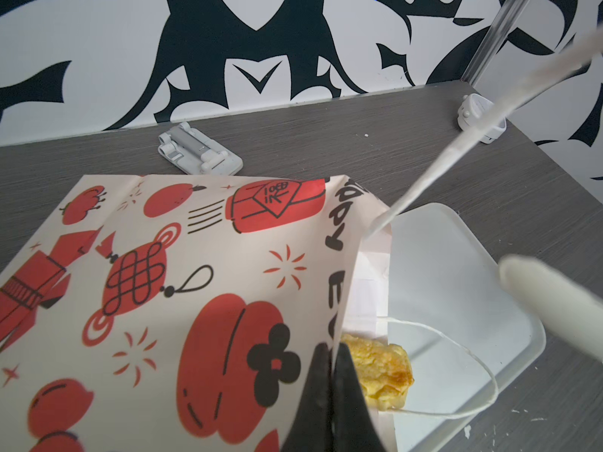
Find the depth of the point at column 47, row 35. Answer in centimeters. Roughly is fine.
33 cm.
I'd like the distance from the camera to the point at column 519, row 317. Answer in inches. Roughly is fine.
12 in.
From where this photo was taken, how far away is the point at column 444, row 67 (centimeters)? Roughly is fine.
60 cm.
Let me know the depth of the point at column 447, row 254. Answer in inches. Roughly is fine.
14 in.
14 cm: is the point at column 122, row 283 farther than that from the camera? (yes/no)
Yes.
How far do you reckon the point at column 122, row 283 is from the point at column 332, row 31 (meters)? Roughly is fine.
0.48 m.
